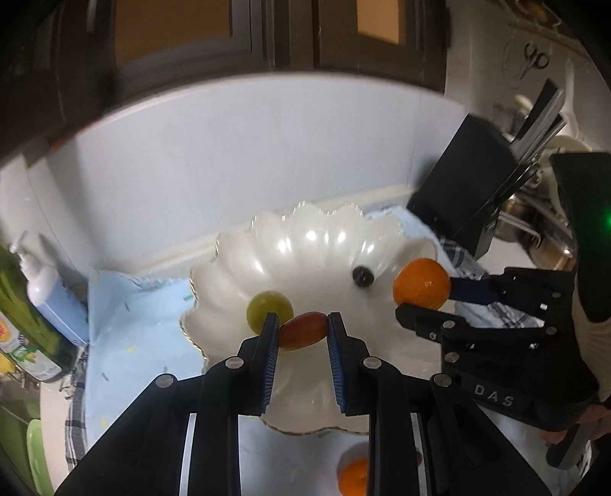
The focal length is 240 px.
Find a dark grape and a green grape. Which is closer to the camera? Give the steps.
Dark grape: at (362, 276), depth ≈ 27.8 cm
Green grape: at (264, 305), depth ≈ 22.0 cm
Depths: 22.0 < 27.8
Closer: green grape
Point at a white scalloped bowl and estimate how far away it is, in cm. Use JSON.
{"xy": [317, 244], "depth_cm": 32.0}
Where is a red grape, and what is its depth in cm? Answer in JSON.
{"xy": [304, 330], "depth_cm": 11.3}
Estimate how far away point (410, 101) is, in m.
0.30
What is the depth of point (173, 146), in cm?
20.7
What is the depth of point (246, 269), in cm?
28.6
